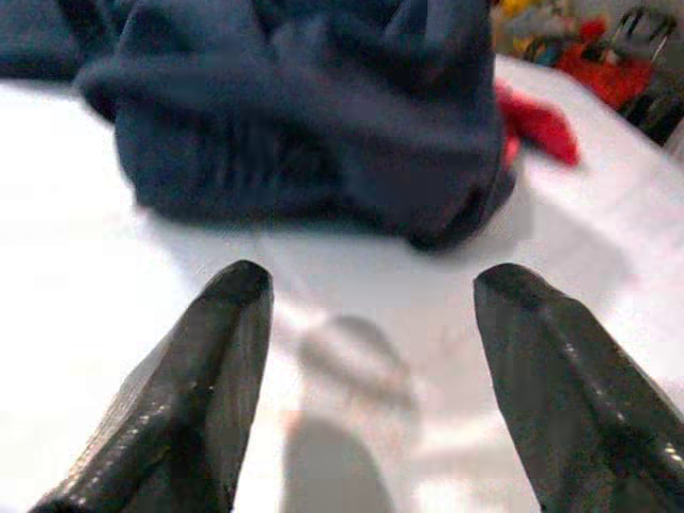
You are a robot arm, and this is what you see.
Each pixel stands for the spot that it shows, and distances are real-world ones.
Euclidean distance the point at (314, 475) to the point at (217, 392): 6.1 centimeters
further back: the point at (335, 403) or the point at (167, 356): The point at (335, 403)
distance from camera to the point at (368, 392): 13.2 centimeters
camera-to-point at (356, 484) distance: 11.1 centimeters
